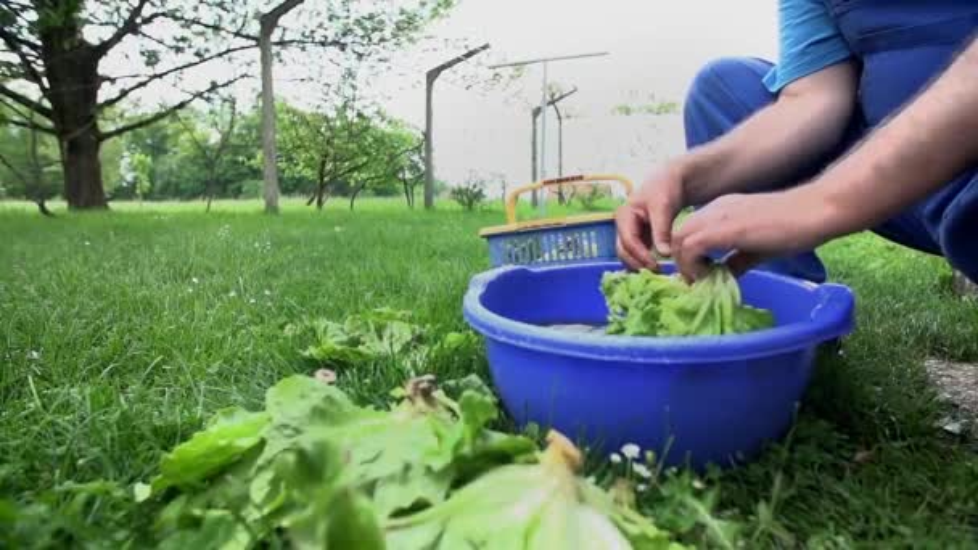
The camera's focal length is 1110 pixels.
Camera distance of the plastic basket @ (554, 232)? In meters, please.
Approx. 2.047m.
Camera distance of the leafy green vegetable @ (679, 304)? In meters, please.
Approx. 1.406m.
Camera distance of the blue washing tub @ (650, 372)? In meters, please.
Approx. 1.269m.
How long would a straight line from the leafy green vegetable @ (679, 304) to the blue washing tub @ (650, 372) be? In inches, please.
Approx. 6.5in.
